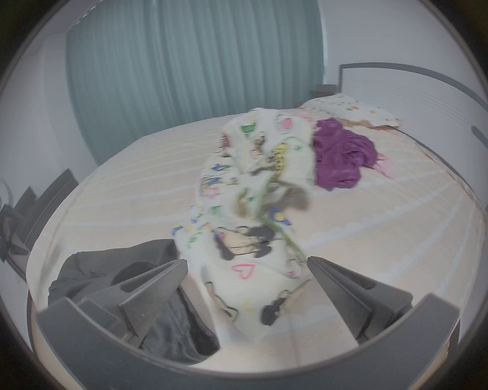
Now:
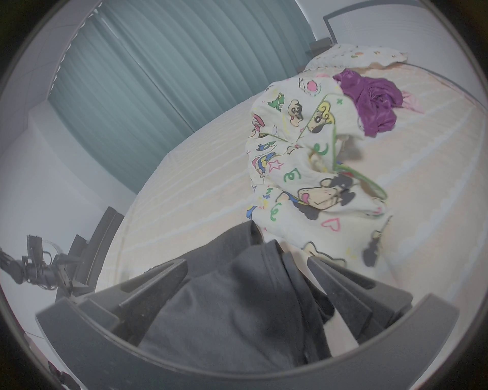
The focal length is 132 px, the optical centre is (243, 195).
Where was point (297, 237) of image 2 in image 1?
[202, 273]
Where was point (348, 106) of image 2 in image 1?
[305, 155]
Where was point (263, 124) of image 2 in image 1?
[229, 145]
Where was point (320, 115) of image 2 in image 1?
[272, 157]
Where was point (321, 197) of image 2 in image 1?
[236, 242]
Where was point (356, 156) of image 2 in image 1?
[302, 205]
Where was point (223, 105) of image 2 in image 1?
[215, 110]
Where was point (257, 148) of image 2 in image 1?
[212, 167]
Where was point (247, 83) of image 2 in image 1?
[245, 99]
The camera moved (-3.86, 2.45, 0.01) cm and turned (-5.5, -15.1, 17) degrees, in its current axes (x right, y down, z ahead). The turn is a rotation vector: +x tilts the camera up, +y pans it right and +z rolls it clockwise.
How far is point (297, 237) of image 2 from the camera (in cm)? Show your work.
In image 1: (202, 273)
Lens distortion: too large to triangulate
Estimated depth ≈ 11.7 cm
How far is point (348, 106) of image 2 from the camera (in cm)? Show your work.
In image 1: (305, 155)
Lens distortion: too large to triangulate
Estimated depth ≈ 10.4 cm
